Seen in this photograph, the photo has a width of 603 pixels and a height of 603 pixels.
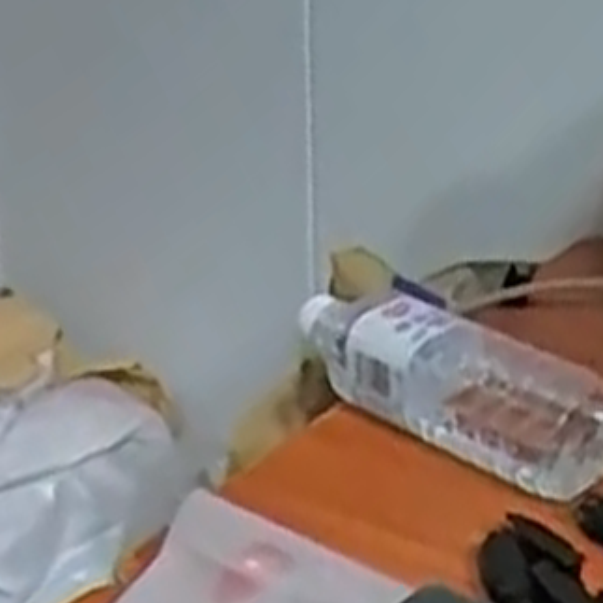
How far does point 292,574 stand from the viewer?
643 mm

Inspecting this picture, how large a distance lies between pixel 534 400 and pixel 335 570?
154 millimetres

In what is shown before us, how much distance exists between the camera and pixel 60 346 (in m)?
1.225

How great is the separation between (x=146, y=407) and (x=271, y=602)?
2.185 ft

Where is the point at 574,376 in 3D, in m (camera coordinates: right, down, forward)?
(0.138, 0.038, 0.721)

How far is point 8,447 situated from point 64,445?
45mm

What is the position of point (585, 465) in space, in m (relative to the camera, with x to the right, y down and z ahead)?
(0.141, 0.082, 0.714)

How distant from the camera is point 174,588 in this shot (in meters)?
0.642

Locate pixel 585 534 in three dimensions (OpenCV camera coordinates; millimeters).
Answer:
(136, 112, 690)

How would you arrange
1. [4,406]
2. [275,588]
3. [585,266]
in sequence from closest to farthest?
[275,588], [585,266], [4,406]

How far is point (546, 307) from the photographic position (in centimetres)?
88.8

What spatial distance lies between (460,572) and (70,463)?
0.578 meters

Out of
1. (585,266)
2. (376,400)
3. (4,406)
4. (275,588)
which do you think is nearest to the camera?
(275,588)

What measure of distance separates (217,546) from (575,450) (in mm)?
185

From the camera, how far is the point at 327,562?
64.8 cm

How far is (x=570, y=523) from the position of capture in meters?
0.696

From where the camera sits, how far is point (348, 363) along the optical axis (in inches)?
31.08

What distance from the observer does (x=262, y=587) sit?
25.25 inches

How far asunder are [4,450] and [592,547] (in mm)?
630

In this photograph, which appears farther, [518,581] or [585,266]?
[585,266]

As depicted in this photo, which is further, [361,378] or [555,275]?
[555,275]

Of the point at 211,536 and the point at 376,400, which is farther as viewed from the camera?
the point at 376,400

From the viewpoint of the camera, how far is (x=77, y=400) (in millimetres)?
1227
